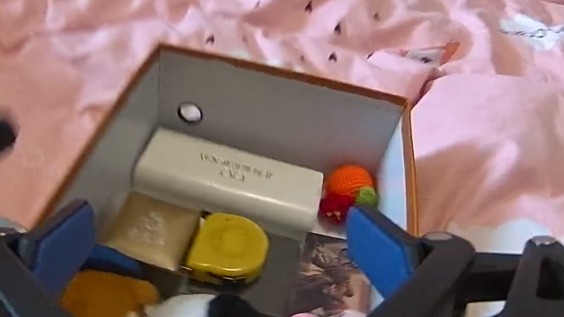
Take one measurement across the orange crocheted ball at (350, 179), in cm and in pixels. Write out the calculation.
True size ≈ 3.8 cm
Endpoints: (328, 193), (366, 171)
Apparent size = √((366 - 328)² + (193 - 171)²) = 44 px
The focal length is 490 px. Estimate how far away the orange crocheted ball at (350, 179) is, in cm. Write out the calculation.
Distance = focal length · true size / apparent size = 490 · 3.8 / 44 = 42.3 cm
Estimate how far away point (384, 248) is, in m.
0.104
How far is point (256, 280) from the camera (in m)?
0.323
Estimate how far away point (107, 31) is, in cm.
53.9
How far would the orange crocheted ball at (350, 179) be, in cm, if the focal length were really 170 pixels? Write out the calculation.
Distance = focal length · true size / apparent size = 170 · 3.8 / 44 = 14.7 cm
